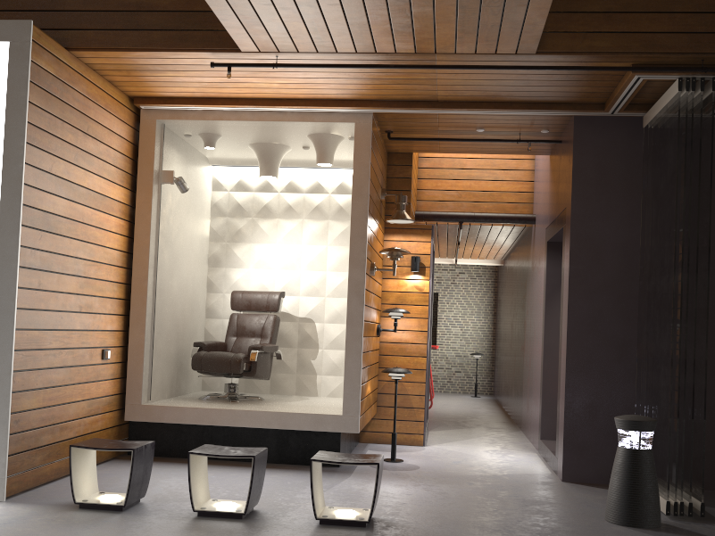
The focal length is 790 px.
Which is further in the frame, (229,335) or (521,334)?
(521,334)

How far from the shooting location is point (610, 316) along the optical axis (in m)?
6.48

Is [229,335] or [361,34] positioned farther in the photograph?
[229,335]

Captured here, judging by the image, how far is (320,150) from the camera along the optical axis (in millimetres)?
7188

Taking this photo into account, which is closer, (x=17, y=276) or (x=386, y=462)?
(x=17, y=276)

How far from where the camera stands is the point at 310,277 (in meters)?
8.34

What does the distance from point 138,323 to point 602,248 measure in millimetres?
3961

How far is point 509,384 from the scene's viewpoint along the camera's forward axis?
11991 millimetres

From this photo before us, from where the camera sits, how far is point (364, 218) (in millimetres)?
6632

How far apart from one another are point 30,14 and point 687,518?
5.75 metres

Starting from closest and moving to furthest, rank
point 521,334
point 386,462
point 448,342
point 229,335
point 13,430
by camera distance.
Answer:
1. point 13,430
2. point 386,462
3. point 229,335
4. point 521,334
5. point 448,342

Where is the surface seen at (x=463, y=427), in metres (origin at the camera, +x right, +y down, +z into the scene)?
(1.35, 2.03, 9.95)

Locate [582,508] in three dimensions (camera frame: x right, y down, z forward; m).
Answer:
(1.56, 1.67, 5.40)

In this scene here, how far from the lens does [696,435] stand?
5.35 meters

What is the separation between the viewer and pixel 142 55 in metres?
5.73

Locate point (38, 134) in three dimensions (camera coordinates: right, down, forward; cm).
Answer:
(-211, -88, 531)

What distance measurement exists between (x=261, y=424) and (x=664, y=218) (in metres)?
3.56

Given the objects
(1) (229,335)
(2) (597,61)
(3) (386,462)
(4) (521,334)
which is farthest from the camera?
(4) (521,334)

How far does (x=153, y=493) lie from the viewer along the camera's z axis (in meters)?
5.36

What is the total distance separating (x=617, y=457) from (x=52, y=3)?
5.00 m

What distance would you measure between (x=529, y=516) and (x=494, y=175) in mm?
5369

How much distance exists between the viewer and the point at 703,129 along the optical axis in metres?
5.55

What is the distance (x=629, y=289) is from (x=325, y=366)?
3.24 meters
